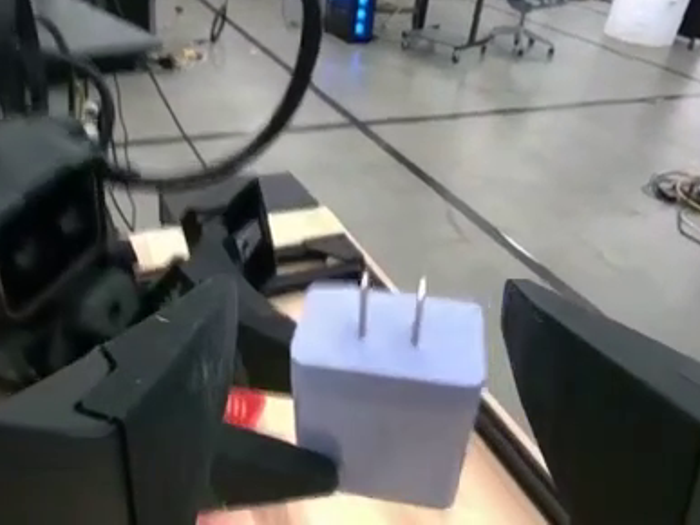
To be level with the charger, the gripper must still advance 1.6 cm.
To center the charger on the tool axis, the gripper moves 0.6 cm right and 3.2 cm down.
